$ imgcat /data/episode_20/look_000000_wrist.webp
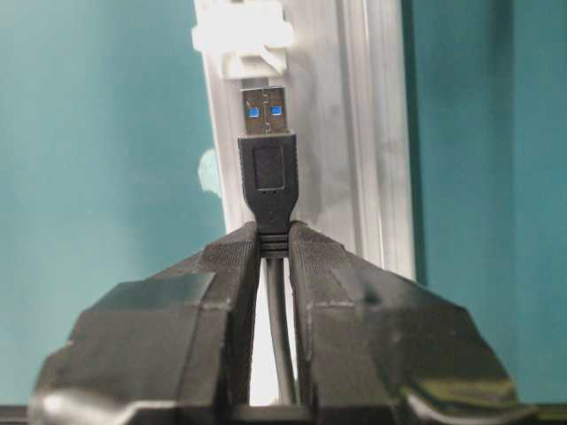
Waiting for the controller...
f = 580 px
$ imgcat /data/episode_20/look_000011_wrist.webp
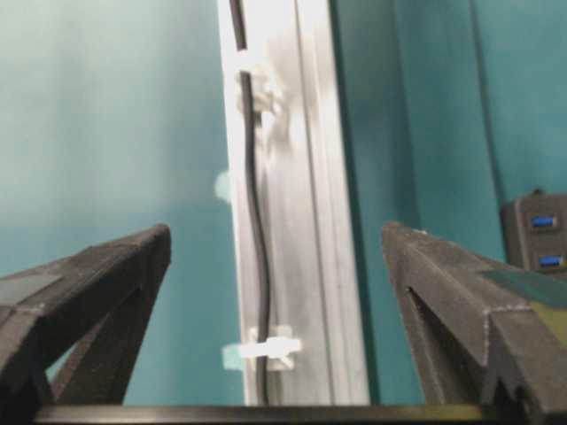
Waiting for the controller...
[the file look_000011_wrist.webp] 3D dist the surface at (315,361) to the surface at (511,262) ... 122 millimeters.
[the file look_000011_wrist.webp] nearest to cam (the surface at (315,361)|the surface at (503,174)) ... The surface at (315,361).
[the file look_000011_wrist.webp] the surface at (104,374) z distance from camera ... 120 millimeters.
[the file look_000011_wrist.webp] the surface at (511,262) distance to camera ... 313 millimeters.
